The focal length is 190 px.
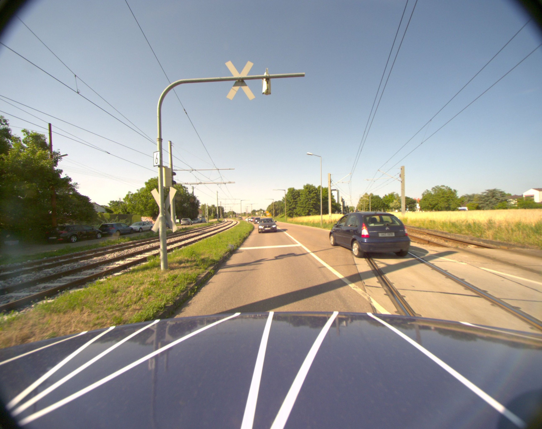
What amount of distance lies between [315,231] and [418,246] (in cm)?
1310

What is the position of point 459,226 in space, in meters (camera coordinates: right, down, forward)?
(11.37, 0.63, 11.56)

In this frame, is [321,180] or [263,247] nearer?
[263,247]

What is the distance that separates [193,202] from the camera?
200 ft

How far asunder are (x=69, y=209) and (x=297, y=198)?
55.7 meters

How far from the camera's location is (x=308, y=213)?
190 ft

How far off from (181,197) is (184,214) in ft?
23.3

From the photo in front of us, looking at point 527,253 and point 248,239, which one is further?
point 248,239

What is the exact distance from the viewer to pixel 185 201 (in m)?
55.9

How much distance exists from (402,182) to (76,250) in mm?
32060

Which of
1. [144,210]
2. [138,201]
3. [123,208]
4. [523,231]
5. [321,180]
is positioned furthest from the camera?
[123,208]

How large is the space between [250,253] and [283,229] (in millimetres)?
13834

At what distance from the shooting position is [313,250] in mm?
8649

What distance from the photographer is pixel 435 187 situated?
7918 cm

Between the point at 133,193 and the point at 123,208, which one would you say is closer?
the point at 133,193

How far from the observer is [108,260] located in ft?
29.2

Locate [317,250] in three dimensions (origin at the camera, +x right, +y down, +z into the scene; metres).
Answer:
(2.06, 1.54, 8.59)

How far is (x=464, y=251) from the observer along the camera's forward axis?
8.46m

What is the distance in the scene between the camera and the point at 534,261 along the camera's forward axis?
708cm

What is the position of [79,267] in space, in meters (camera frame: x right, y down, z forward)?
(-7.79, 2.04, 7.69)

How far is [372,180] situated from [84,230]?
31974mm

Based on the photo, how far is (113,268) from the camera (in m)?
7.50

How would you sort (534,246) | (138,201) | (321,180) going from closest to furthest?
(534,246) < (321,180) < (138,201)
